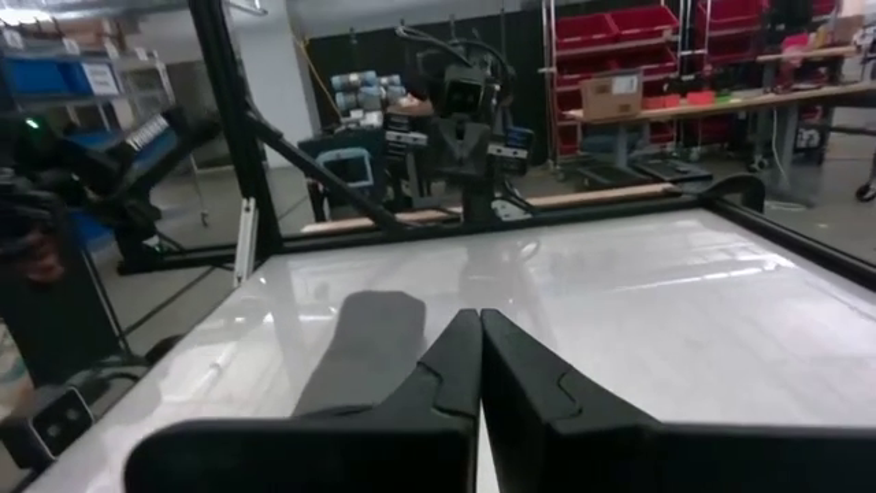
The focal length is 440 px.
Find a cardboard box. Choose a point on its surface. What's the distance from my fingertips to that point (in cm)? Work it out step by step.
Where the fingertips would meet: at (481, 323), depth ≈ 10.9 cm
Cardboard box: at (611, 93), depth ≈ 247.5 cm
Forward = object depth - fingertip depth = 247.5 - 10.9 = 236.6 cm
Right of the fingertips ≈ 96.3 cm
Down from the fingertips ≈ -88.8 cm
Distance = √(forward² + right² + down²) = √(236.6² + 96.3² + (-88.8)²) = 270.4 cm
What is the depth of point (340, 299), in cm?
56.9
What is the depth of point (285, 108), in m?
4.51
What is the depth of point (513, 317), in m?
0.48
